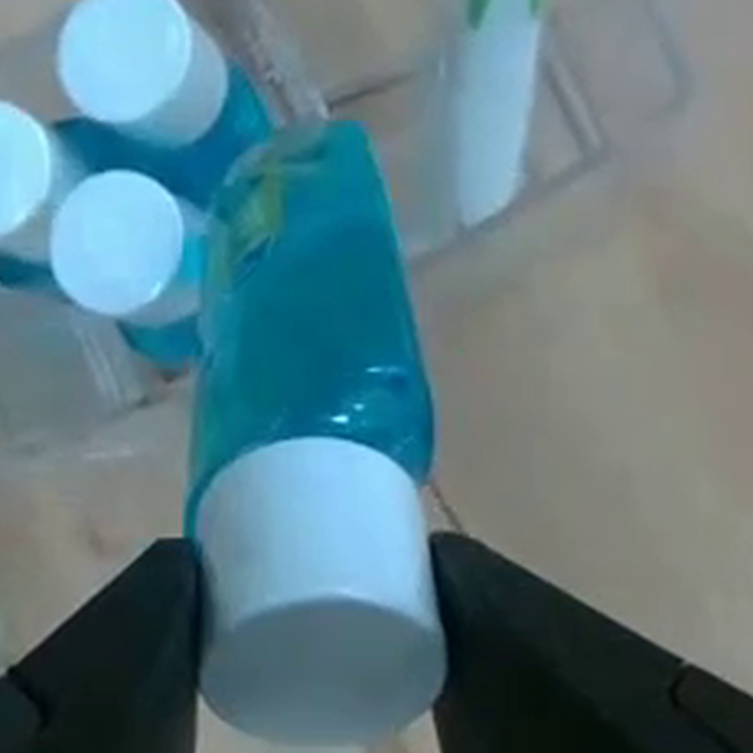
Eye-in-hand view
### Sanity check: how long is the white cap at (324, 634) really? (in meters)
0.027 m.

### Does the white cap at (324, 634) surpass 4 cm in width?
Nope.

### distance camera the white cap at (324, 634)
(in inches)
3.5 in.

